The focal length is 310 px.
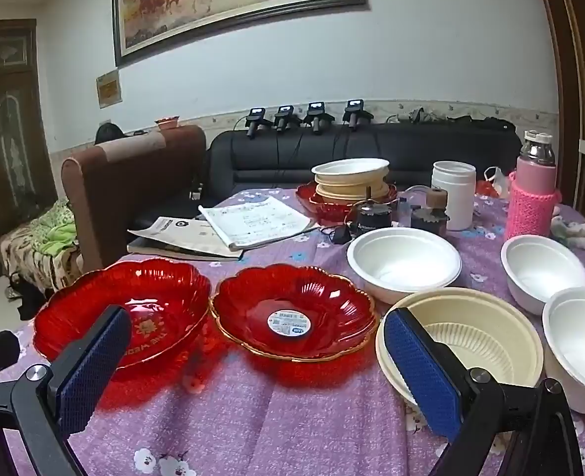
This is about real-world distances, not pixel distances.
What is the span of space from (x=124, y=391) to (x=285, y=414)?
142mm

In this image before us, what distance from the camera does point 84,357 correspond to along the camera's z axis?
0.07 m

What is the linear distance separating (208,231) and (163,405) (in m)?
0.36

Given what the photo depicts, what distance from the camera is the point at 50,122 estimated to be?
7.599 feet

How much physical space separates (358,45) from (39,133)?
10.349ft

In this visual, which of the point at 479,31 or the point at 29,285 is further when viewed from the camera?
the point at 29,285

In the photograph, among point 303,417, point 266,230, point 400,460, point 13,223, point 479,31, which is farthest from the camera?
point 13,223

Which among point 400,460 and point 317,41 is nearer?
point 400,460

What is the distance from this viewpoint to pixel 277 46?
1.57 meters

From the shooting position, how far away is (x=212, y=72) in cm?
173.9

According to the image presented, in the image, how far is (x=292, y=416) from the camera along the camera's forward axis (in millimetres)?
208

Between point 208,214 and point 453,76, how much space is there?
159.4 centimetres

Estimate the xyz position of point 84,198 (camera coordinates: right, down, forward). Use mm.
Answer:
(-912, -169, 1116)

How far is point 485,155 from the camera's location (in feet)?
4.29

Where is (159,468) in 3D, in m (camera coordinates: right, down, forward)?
(-0.086, 0.164, 0.154)

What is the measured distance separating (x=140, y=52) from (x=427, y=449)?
100.55 inches

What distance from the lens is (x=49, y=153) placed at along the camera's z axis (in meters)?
2.44

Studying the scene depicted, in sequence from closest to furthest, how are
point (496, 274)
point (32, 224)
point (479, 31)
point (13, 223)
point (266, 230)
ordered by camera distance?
point (496, 274) < point (266, 230) < point (479, 31) < point (32, 224) < point (13, 223)

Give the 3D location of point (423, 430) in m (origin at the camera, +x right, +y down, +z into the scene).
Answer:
(0.102, 0.142, 0.180)

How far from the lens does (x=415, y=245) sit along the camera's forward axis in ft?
1.25

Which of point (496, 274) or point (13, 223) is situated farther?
point (13, 223)

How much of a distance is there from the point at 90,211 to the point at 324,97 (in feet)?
4.55

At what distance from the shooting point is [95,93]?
2.04 m
